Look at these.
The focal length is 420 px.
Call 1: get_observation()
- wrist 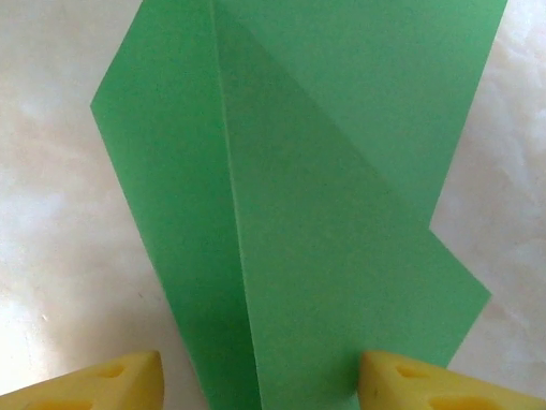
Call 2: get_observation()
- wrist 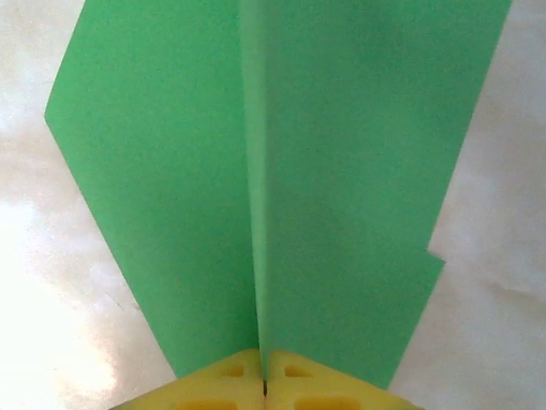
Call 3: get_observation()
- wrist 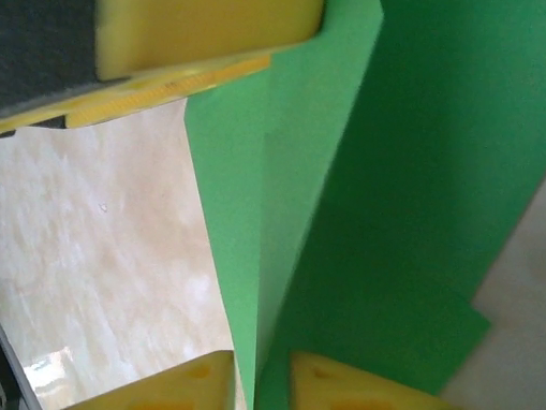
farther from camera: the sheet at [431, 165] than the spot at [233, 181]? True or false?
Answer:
False.
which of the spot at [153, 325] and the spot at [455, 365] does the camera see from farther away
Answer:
The spot at [153, 325].
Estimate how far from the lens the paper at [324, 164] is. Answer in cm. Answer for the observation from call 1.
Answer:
Roughly 11.4 centimetres.
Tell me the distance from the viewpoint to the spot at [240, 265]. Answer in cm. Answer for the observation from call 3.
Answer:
Roughly 12.3 centimetres.
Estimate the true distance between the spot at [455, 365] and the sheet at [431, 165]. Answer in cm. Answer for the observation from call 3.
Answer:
Roughly 3.9 centimetres.
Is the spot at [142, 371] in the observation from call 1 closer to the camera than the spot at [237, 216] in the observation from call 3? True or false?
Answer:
True.
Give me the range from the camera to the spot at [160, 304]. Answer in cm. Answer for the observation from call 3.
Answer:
Roughly 15.8 centimetres.
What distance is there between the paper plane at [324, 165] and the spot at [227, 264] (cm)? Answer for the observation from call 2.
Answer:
Roughly 3.4 centimetres.
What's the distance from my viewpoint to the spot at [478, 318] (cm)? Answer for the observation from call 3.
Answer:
Roughly 7.9 centimetres.
